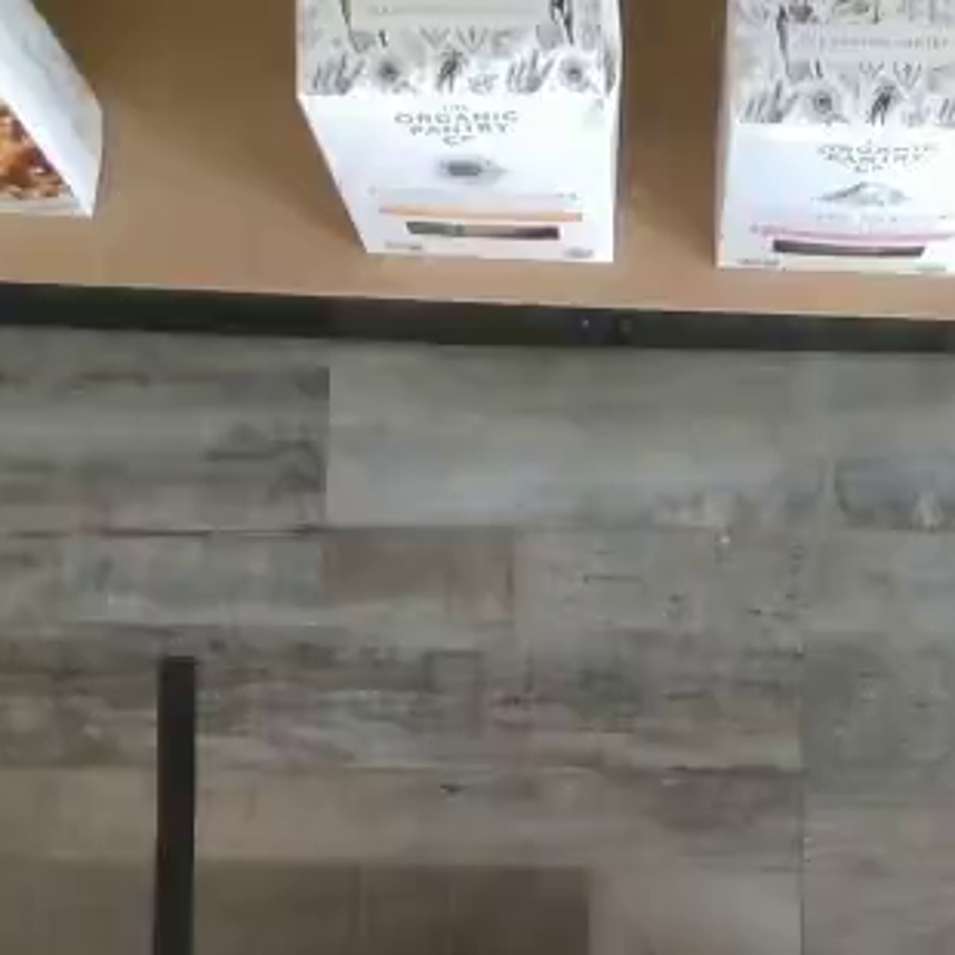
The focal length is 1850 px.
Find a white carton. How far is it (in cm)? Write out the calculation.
Pixel: (460, 69)
Edge pixels: (300, 98), (617, 105)
Size in pixels = √((617 - 300)² + (105 - 98)²) = 317 px
Real size ≈ 12.3 cm
Depth = focal length · real size / size in pixels = 1850 · 12.3 / 317 = 71.8 cm
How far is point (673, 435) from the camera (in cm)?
96.3
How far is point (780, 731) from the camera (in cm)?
94.4
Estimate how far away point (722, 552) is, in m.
0.95
